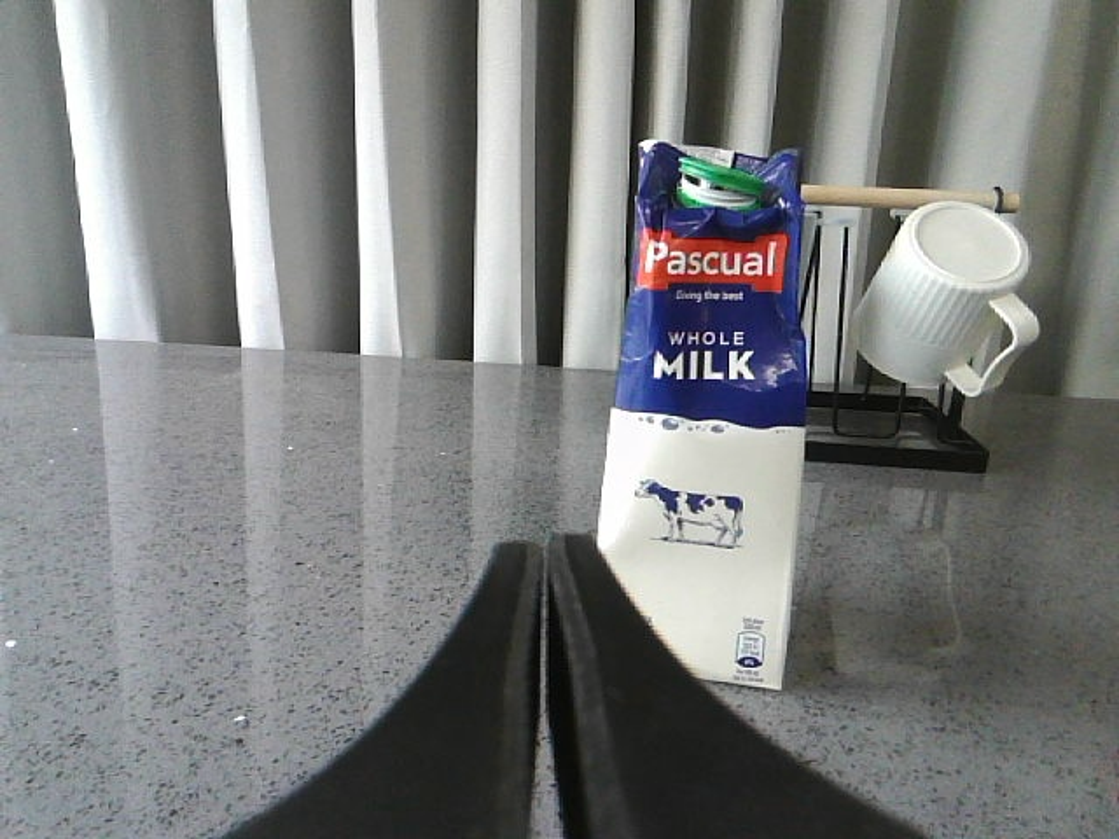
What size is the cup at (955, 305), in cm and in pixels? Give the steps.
Physical size ≈ 11.3 cm
Edges: (912, 383), (1003, 221)
Size in the image = √((1003 − 912)² + (383 − 221)²) = 186 px
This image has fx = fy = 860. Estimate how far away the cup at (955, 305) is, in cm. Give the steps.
Depth = focal length × physical size ÷ size in the image = 860 × 11.3 ÷ 186 = 52.2 cm
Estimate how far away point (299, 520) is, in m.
0.46
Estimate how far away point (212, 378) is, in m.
0.71
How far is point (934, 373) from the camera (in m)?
0.56
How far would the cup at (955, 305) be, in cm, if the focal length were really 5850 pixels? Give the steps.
Depth = focal length × physical size ÷ size in the image = 5850 × 11.3 ÷ 186 = 355.4 cm
